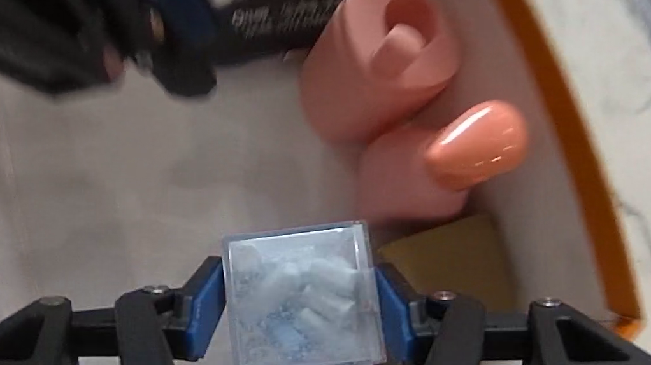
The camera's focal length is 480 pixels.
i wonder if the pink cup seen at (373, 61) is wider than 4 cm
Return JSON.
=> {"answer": true}
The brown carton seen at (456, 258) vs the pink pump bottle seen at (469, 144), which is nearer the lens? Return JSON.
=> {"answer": "pink pump bottle"}
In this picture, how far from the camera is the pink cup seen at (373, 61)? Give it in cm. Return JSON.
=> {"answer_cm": 18.4}
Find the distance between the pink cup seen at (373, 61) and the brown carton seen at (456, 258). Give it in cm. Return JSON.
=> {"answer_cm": 9.0}
